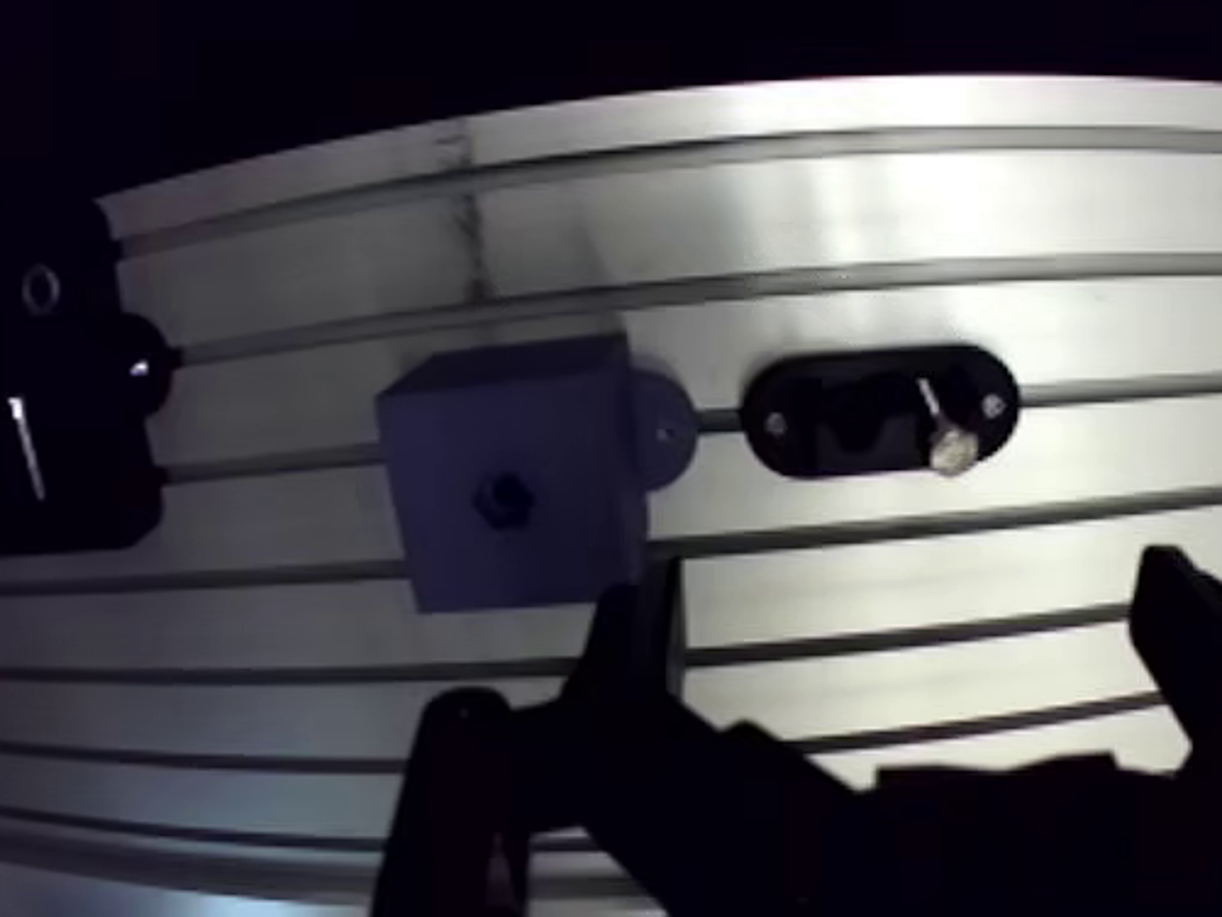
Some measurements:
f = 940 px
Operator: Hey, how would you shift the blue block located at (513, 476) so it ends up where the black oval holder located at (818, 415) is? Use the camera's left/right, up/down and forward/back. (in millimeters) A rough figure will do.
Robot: right by 99, up by 22, forward by 49
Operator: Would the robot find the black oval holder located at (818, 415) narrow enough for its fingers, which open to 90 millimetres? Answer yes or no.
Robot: yes
